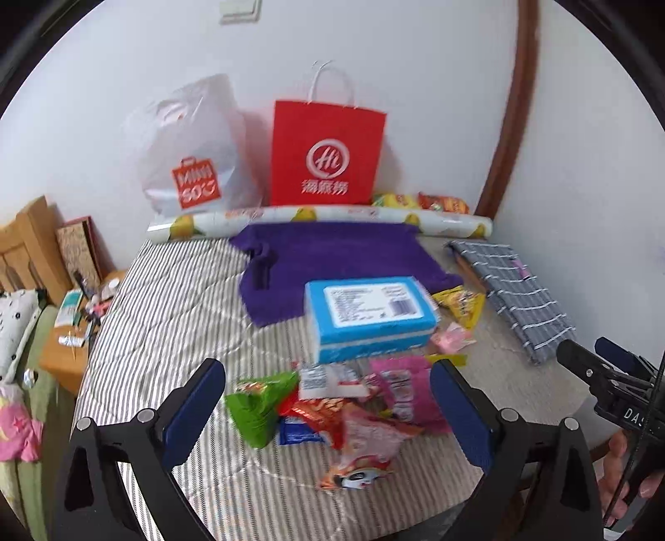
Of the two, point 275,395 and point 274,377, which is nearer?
point 275,395

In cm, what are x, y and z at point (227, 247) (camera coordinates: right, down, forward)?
(-19.2, -7.9, 46.3)

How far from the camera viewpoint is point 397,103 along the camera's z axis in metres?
0.493

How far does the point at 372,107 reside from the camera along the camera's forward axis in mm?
495

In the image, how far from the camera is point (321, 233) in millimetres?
501

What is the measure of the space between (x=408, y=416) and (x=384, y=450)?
57 mm

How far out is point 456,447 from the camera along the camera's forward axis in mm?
225

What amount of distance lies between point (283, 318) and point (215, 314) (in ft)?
0.323

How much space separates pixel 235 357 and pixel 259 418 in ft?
0.369

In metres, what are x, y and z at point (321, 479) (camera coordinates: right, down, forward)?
(-0.006, 0.182, 0.194)

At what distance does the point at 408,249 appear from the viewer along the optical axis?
495mm

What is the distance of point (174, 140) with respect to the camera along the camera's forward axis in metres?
0.336

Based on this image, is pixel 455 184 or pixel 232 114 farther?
pixel 455 184

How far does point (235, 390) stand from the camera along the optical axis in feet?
0.832

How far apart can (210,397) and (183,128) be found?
0.444m

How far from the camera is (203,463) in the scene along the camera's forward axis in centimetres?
18.7

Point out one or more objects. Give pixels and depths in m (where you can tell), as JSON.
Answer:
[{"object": "red paper bag", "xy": [326, 154], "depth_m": 0.461}, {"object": "cluttered bedside stand", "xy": [71, 333]}, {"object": "blue box", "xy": [370, 316], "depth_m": 0.287}, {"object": "white plastic bag", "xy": [193, 154], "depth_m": 0.371}, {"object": "pink packet", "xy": [405, 391], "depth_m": 0.228}, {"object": "paper roll", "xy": [320, 219], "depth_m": 0.497}]
